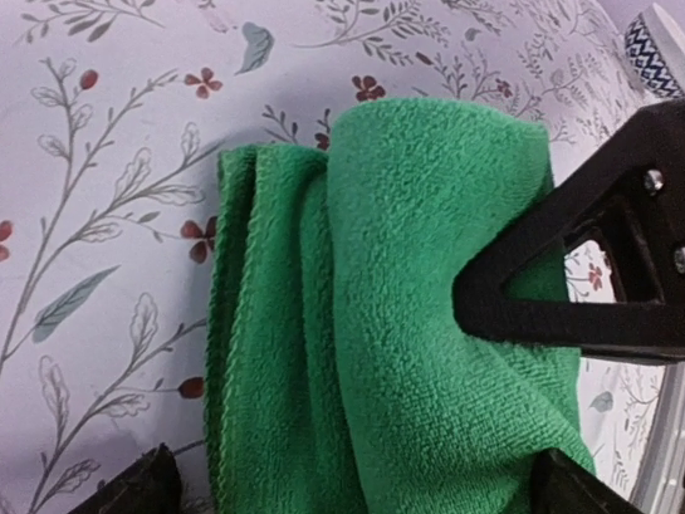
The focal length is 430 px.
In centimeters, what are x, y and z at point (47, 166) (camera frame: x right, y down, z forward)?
(-8.3, -2.6, 10.0)

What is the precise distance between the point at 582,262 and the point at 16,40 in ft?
0.916

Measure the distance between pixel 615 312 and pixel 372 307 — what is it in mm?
58

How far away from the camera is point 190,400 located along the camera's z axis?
105mm

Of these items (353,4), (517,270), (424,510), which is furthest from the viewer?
(353,4)

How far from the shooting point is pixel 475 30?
0.750ft

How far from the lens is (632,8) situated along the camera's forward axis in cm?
44.3

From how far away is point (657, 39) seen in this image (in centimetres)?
33.2

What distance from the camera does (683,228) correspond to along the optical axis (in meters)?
0.080

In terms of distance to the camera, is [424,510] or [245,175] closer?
[424,510]

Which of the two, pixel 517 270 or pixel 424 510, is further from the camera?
pixel 517 270

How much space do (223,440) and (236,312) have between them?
0.109ft

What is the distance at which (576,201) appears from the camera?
3.84 inches

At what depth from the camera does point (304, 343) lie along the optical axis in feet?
0.358

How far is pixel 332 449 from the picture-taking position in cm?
10.1

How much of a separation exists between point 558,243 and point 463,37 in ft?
0.550

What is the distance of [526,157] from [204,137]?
0.310 ft

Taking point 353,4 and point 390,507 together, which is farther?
point 353,4

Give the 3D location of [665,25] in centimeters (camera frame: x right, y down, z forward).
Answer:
(34.3, -24.9, 32.1)

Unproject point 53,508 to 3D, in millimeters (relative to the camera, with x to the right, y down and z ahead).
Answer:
(-73, 63, 78)

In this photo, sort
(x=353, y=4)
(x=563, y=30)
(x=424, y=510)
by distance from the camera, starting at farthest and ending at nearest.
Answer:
(x=563, y=30), (x=353, y=4), (x=424, y=510)

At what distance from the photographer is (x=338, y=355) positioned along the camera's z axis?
9.6 centimetres

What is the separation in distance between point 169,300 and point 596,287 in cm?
22.4
